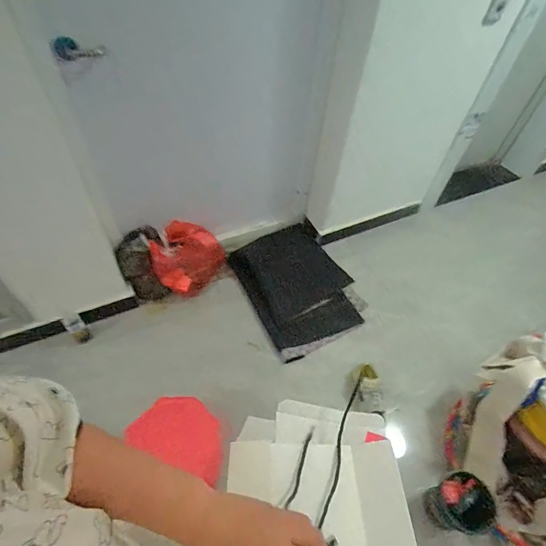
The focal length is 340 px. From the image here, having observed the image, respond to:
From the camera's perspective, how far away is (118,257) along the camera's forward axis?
5.044 ft

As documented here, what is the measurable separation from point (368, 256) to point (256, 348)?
87.2 cm

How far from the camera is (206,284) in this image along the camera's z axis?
5.503ft

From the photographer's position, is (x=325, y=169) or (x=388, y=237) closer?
(x=325, y=169)

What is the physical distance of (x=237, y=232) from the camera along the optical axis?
1.86m

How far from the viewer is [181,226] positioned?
5.203ft

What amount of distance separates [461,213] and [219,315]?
1.78 metres

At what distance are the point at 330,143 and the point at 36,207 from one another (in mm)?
1244

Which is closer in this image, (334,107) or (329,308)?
(334,107)

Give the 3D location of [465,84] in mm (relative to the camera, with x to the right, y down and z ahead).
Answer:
(894, -873, 1564)

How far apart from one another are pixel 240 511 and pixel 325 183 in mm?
1649

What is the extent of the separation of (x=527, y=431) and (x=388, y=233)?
1205 millimetres

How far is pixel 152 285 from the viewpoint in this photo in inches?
64.06

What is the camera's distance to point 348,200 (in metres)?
1.88

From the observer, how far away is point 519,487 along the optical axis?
1.18 metres

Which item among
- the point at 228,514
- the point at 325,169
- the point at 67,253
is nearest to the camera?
the point at 228,514

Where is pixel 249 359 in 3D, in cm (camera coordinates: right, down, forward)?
(-10.9, 39.6, 153.9)

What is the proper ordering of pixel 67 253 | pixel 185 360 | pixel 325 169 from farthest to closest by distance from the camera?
pixel 325 169 → pixel 185 360 → pixel 67 253

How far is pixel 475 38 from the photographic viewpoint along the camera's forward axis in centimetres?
139.1

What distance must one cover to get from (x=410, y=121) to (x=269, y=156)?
72.8 cm

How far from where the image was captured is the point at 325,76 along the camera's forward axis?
1.29 meters

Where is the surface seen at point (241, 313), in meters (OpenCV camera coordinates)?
(-0.156, 0.201, 1.657)
